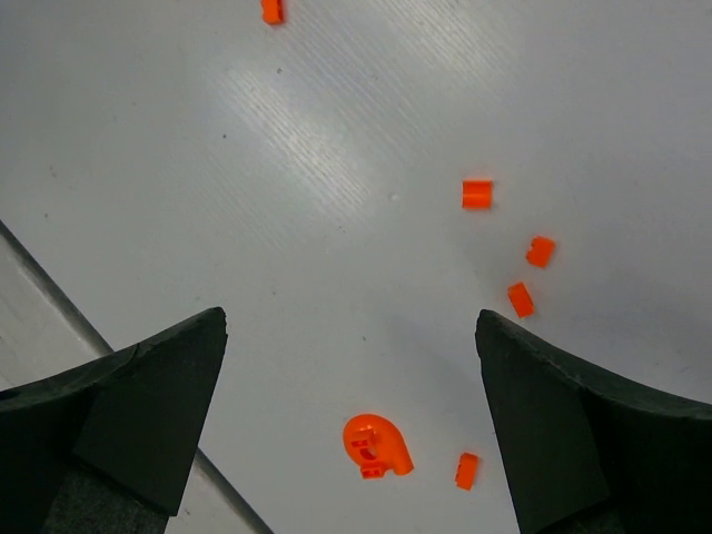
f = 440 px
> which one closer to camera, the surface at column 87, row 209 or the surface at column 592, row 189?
surface at column 592, row 189
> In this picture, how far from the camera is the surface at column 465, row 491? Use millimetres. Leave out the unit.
307
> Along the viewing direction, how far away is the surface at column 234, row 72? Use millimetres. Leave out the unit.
287
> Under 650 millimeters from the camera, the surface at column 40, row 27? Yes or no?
yes
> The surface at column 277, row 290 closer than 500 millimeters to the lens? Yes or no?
yes
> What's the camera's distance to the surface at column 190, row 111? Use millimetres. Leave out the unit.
304
